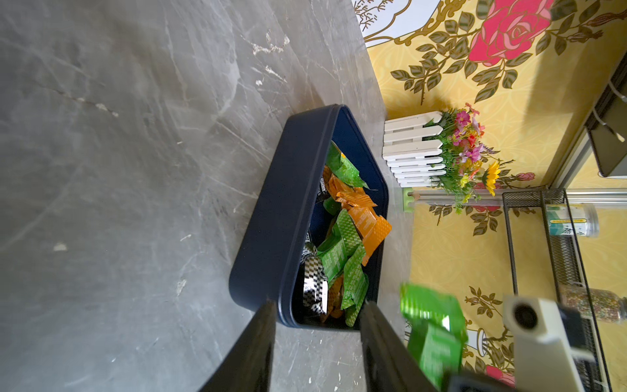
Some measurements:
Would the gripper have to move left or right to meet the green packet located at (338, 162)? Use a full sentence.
To reach the green packet located at (338, 162), the hand has to go right.

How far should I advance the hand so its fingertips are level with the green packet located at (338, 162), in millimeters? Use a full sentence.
For the fingertips to be even with the green packet located at (338, 162), the arm must advance 172 millimeters.

